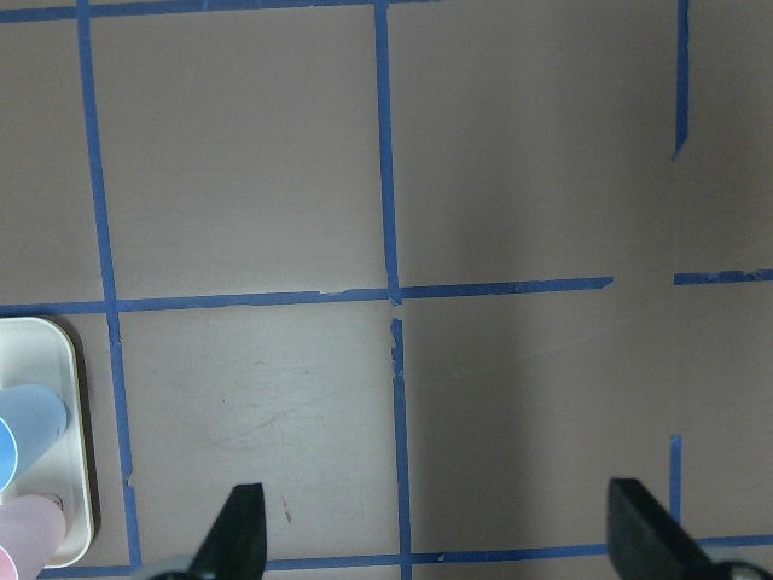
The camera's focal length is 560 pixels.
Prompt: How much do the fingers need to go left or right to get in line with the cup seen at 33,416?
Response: 29.0 cm to the left

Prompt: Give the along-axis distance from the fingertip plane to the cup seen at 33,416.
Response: 26.3 cm

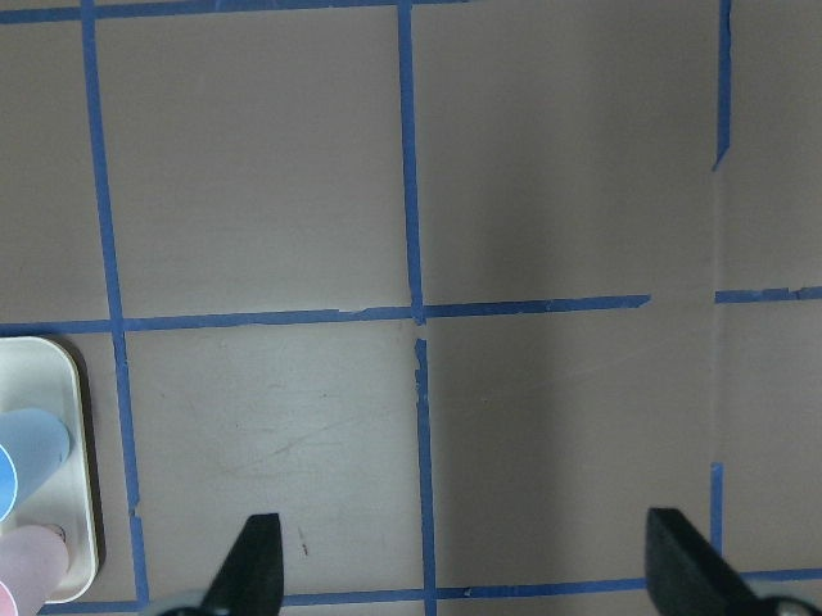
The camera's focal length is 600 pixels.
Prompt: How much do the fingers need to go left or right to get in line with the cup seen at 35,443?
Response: 29.0 cm to the left

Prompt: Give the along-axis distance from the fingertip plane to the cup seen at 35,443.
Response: 26.3 cm

